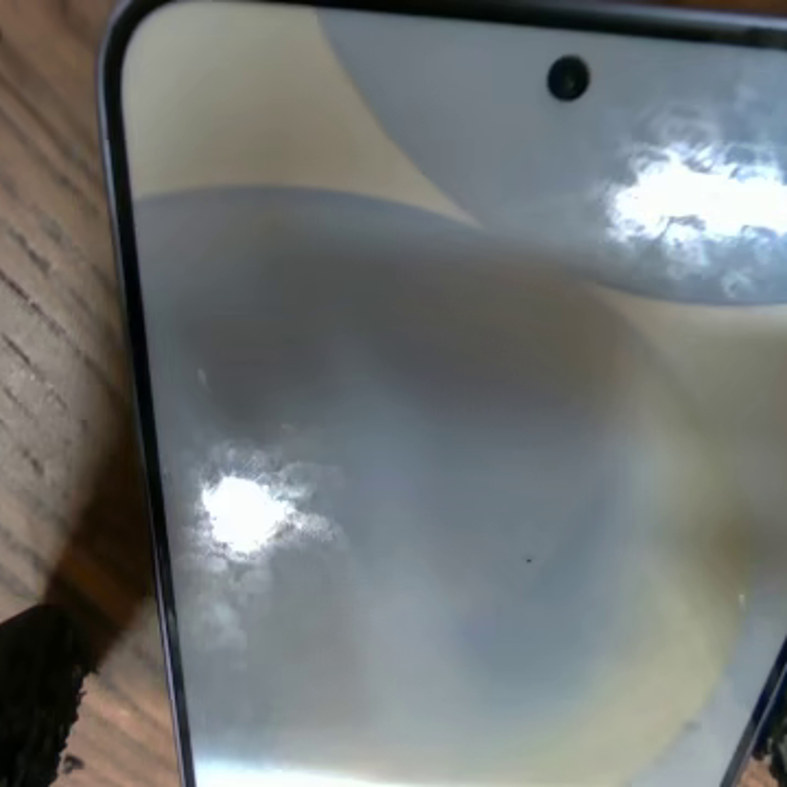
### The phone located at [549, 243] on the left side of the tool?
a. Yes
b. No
b.

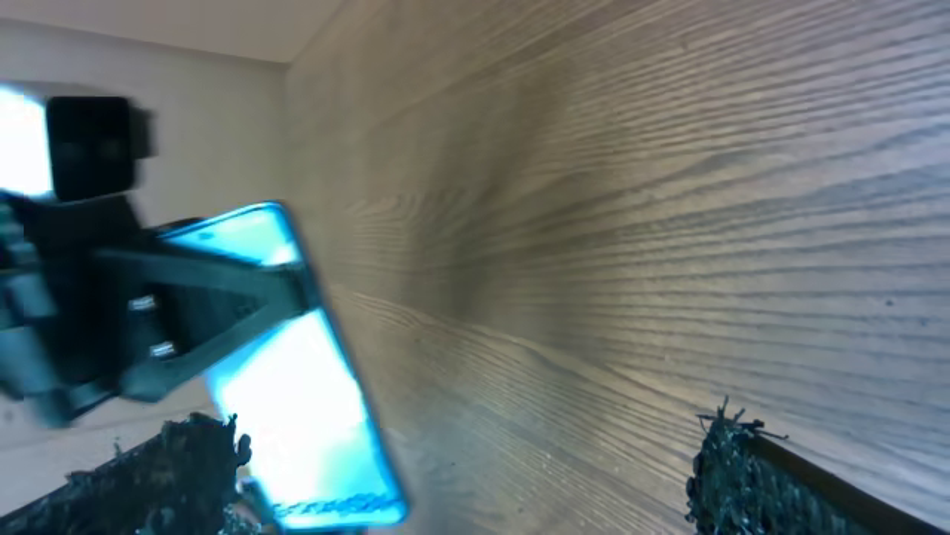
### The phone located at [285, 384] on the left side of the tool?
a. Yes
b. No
a.

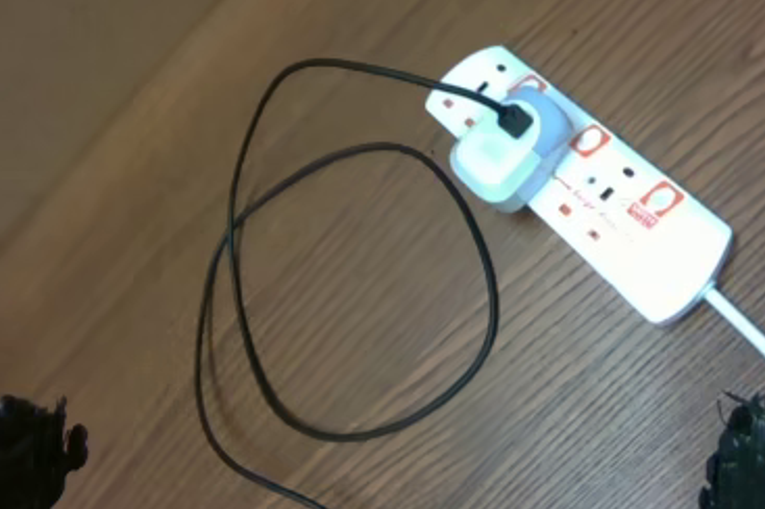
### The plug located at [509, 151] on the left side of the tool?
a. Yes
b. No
b.

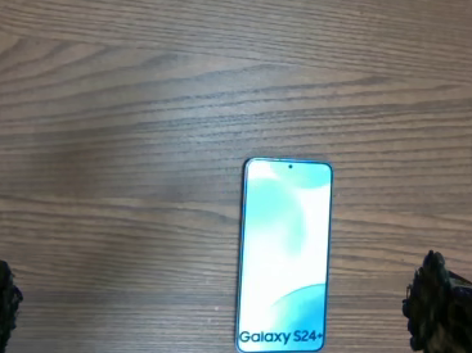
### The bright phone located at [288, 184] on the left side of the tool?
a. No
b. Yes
a.

